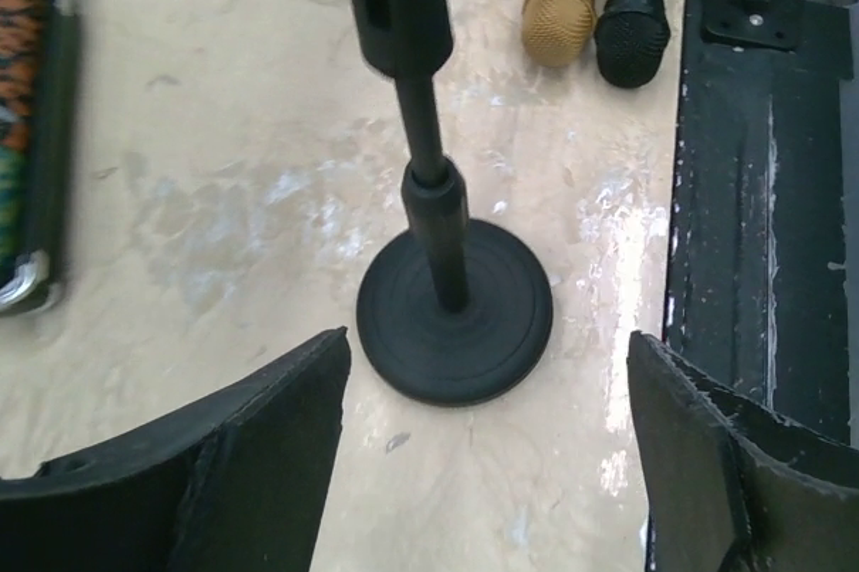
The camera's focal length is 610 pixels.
Operator: Going 50 centimeters along the direction the fingers point: short of the gold microphone seen at (x=558, y=3) still?
Robot: No.
Operator: What's the straight-line gap from fingertip to the black microphone seen at (x=633, y=29)?
Robot: Distance is 29.9 centimeters.
Operator: Are the gripper and the gold microphone seen at (x=558, y=3) aligned to within 4 centimeters?
Robot: No.
